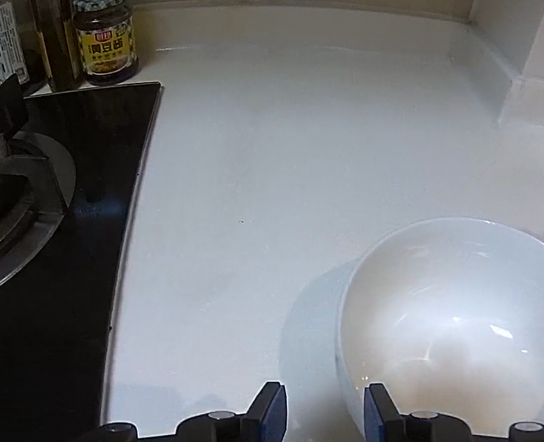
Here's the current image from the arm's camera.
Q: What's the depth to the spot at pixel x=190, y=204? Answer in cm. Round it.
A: approx. 37 centimetres
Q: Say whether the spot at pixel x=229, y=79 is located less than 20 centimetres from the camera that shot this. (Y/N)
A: N
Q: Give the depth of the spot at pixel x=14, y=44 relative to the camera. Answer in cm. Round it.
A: approx. 44 centimetres
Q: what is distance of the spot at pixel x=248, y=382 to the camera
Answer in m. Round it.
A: approx. 0.27 metres
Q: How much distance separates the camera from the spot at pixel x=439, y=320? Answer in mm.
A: approx. 281 millimetres
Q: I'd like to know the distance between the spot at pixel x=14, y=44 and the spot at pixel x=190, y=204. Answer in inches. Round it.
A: approx. 11 inches
